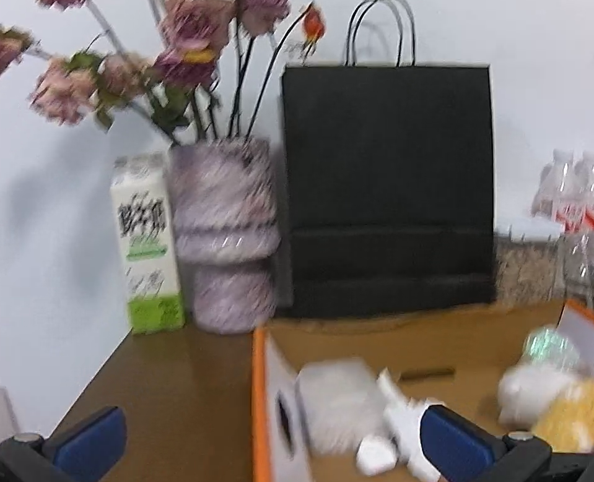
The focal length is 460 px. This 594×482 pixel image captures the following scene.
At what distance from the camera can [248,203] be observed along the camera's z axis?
54.5 centimetres

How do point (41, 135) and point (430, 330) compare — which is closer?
point (430, 330)

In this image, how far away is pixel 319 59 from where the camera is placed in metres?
0.618

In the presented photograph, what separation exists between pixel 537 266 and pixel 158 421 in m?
0.504

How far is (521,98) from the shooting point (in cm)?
62.3

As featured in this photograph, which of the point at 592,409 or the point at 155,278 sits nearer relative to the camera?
the point at 592,409

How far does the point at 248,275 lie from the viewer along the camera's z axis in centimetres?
57.6

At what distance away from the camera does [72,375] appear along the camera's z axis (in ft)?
2.396

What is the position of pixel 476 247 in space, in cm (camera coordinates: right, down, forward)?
(22.5, 0.4, 55.2)

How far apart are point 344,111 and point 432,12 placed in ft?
0.799

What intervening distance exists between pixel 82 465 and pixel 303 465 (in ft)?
0.742

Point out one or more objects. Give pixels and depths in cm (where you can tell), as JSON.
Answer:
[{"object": "shiny greenish ball", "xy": [551, 348], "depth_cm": 36.6}, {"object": "milk carton", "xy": [148, 247], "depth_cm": 57.8}, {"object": "black paper bag", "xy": [386, 185], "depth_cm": 54.6}, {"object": "small white case", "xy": [373, 453], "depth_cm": 30.7}, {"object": "yellow-and-white plush toy", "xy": [563, 408], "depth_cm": 27.2}, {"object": "clear plastic container", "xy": [333, 408]}]

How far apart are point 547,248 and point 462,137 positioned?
191 mm

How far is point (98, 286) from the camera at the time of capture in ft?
2.280

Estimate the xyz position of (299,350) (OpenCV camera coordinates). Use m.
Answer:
(0.003, 0.102, 0.423)

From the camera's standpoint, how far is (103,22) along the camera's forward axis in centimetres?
60.8

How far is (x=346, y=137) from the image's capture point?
21.17 inches

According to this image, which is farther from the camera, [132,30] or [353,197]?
[132,30]
